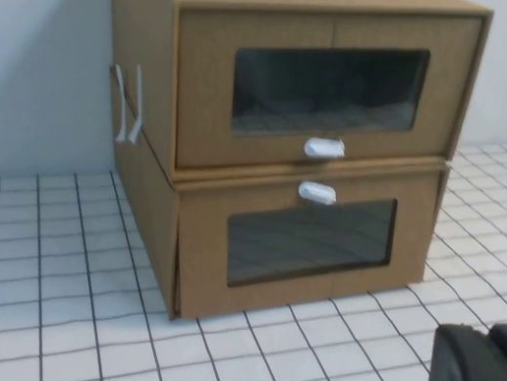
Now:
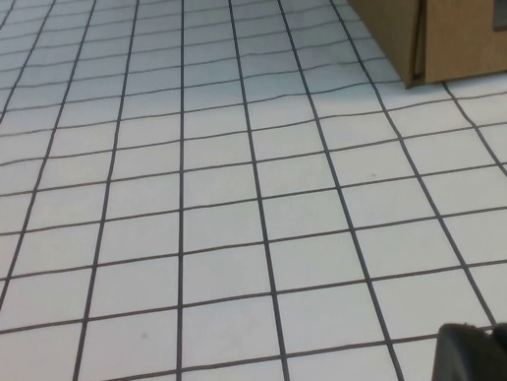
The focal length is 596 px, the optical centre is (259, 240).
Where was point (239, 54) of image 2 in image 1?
[41, 274]
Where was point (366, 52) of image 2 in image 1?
[145, 281]
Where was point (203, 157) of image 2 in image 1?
out of view
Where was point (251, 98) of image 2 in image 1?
[46, 322]
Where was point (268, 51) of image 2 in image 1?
[66, 273]
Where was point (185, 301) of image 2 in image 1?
out of view
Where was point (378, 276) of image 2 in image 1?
out of view
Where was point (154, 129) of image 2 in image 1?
out of view
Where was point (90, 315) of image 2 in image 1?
out of view
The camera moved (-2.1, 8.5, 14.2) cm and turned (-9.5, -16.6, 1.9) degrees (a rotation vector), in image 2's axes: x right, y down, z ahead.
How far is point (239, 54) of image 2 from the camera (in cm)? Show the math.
Match in image 1: (41, 274)
Lens distortion: small
Corrected for the turn = (41, 274) rotated by (9.5, 16.6, -1.9) degrees = (222, 179)
Parallax in y = 179 - 54 = 125 px
Pixels from centre = 179 - 240 = -61 px
Depth = (focal length · move down - pixels from centre · move ahead) / parallax = (596 · 8.5 - (-61) · 14.2) / 125 = (5066 - (-866.2)) / 125 = 5932.2 / 125 = 47.5 cm
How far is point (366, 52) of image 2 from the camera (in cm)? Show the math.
Match in image 1: (145, 281)
Lens distortion: small
Corrected for the turn = (145, 281) rotated by (9.5, 16.6, -1.9) degrees = (319, 182)
Parallax in y = 182 - 52 = 130 px
Pixels from centre = 182 - 240 = -58 px
Depth = (focal length · move down - pixels from centre · move ahead) / parallax = (596 · 8.5 - (-58) · 14.2) / 130 = (5066 - (-823.6)) / 130 = 5889.6 / 130 = 45.3 cm
